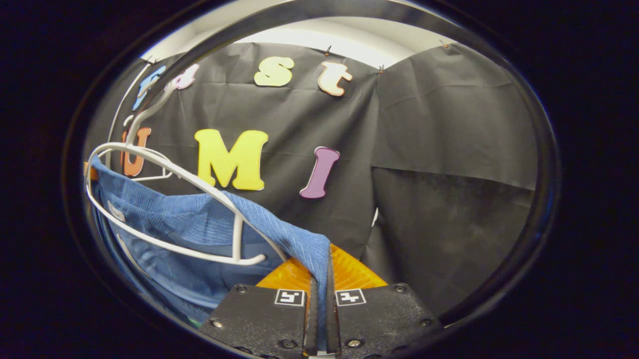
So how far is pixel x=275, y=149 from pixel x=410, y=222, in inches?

24.1

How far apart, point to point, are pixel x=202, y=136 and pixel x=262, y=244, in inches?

25.5

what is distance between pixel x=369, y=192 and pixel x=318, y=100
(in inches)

22.1

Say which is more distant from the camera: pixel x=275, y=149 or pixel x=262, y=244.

pixel x=275, y=149

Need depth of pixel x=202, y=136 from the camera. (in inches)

19.9

